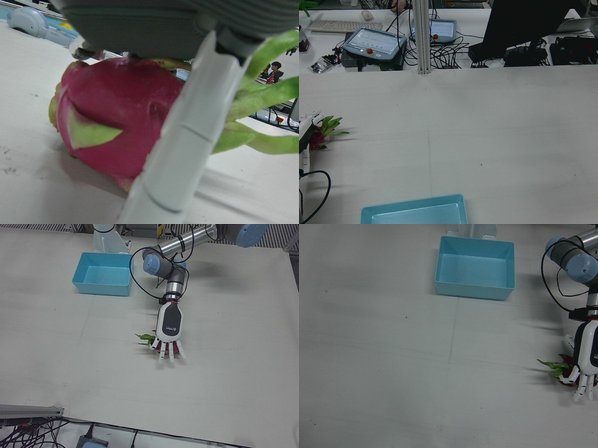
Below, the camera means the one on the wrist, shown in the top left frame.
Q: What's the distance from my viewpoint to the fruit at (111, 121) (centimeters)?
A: About 13.2cm.
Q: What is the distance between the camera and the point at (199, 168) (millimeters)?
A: The point at (199, 168) sits about 69mm away.
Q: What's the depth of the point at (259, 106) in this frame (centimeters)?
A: Around 13.6cm.
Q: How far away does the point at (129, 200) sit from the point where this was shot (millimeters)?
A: About 74mm.
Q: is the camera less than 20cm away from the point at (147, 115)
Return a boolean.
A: True
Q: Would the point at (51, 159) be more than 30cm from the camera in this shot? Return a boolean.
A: False
